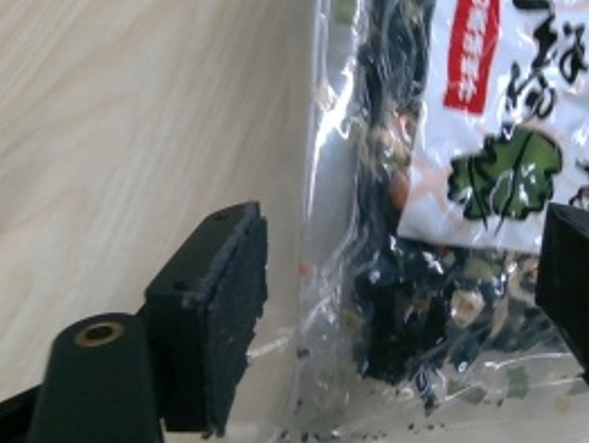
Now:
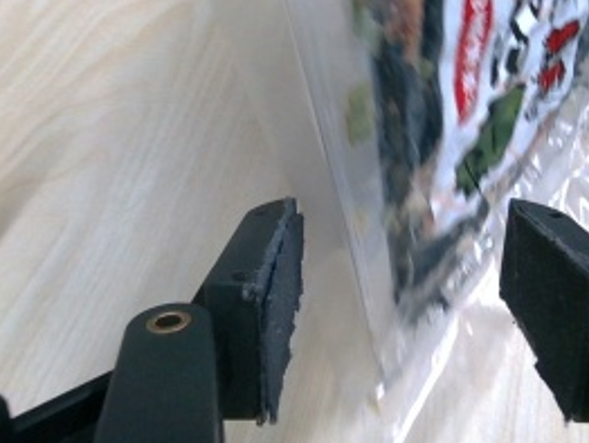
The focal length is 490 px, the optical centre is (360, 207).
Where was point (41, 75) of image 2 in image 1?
[8, 84]
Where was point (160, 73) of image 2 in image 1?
[154, 79]
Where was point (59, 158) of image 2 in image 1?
[26, 198]
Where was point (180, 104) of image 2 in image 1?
[177, 123]
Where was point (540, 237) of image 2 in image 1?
on the gripper
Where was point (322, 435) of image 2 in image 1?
out of view
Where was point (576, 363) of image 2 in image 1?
on the gripper
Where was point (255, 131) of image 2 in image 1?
[267, 159]
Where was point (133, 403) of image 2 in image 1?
on the gripper
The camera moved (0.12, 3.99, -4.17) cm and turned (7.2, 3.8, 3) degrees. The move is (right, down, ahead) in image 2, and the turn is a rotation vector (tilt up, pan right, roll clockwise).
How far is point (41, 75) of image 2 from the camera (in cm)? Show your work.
Match in image 1: (8, 84)
Lens distortion: small
With the camera's turn undone = (8, 84) rotated by (-7.2, -3.8, -3) degrees = (-40, 163)
Shift in y = 163 - 75 = 88 px
Pixels from centre = 163 - 207 = -44 px
Depth = (focal length * move down - pixels from centre * move ahead) / shift = (490 * 3.99 - (-44) * (-4.17)) / 88 = (1955.1 - 183.48) / 88 = 1771.62 / 88 = 20.1 cm
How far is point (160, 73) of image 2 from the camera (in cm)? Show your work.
Match in image 1: (154, 79)
Lens distortion: small
With the camera's turn undone = (154, 79) rotated by (-7.2, -3.8, -3) degrees = (115, 152)
Shift in y = 152 - 73 = 79 px
Pixels from centre = 152 - 207 = -55 px
Depth = (focal length * move down - pixels from centre * move ahead) / shift = (490 * 3.99 - (-55) * (-4.17)) / 79 = (1955.1 - 229.35) / 79 = 1725.75 / 79 = 21.8 cm
